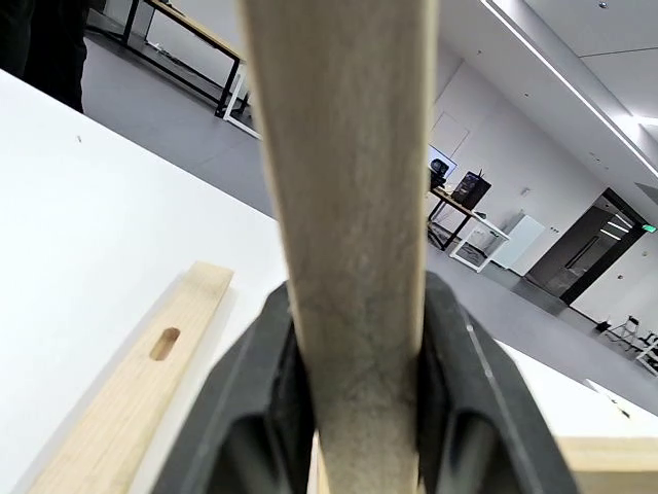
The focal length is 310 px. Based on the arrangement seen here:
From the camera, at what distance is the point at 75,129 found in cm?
41.9

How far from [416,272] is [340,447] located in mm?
44

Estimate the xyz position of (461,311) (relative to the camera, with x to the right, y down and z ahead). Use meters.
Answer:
(0.026, 0.011, 0.065)

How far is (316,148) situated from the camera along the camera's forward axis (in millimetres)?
49

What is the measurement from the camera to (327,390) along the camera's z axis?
63mm

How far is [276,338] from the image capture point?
0.060 meters

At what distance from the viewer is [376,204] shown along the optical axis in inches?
2.04

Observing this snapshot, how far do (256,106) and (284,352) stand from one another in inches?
1.67

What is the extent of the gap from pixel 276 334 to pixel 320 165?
0.033 m

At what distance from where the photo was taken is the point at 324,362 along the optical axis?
6.0cm

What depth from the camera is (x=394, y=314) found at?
5.6 centimetres

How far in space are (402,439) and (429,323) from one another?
2.6cm

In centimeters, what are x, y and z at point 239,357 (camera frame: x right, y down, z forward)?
(-1.8, 1.8, 5.8)

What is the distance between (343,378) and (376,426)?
1.4cm

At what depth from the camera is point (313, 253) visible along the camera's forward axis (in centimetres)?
5.4

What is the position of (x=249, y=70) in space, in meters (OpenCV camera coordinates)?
(-0.013, -0.028, 0.046)

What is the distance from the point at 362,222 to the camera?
0.173 feet
